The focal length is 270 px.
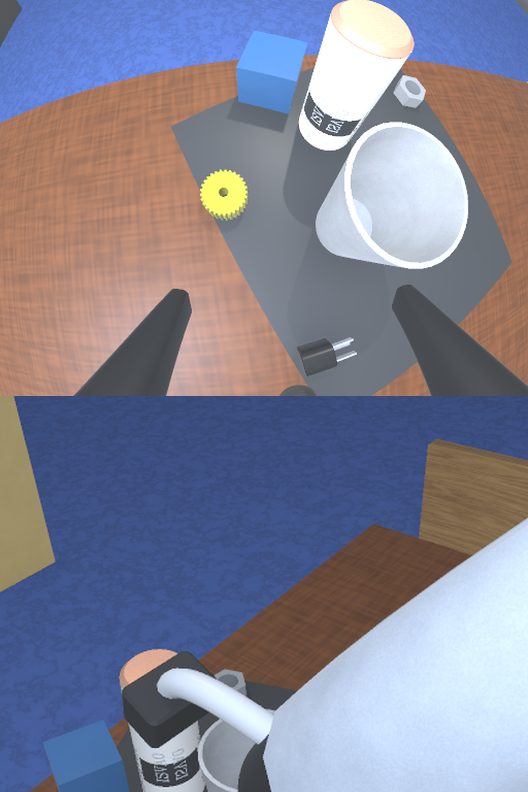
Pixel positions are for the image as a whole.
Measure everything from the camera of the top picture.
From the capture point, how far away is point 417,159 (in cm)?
15.0

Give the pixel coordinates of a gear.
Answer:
(221, 187)

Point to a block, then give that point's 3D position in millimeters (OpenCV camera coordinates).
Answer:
[269, 71], at (5, -104, 207)

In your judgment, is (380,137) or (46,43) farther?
(46,43)

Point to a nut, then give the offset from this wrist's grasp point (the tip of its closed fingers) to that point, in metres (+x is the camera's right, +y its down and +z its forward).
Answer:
(405, 95), offset (0.143, -0.151, 0.162)

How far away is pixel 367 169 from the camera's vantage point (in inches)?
7.13

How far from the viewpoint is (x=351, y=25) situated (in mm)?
121

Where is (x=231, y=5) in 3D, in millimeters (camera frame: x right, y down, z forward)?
(-210, -1242, 1440)

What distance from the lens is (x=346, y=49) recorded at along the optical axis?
0.423ft

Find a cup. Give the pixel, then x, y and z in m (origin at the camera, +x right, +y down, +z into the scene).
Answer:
(395, 200), at (0.100, 0.002, 0.190)

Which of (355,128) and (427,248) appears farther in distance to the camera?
(355,128)

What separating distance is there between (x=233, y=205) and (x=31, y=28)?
281.0 centimetres

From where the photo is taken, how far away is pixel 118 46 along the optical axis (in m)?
1.332

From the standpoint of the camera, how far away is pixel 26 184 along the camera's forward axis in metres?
0.226

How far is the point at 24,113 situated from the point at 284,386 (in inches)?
17.18

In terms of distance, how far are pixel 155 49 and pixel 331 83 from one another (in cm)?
155.2

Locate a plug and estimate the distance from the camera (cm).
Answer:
(321,354), 17.5 cm

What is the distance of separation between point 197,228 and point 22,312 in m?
0.228

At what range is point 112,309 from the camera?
0.662 ft

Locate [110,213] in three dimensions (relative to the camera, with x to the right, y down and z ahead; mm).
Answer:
(-142, 15, 223)

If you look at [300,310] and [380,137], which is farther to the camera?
[300,310]

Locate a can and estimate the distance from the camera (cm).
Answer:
[351, 70], 14.0 cm

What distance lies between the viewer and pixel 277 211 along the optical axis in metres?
0.231
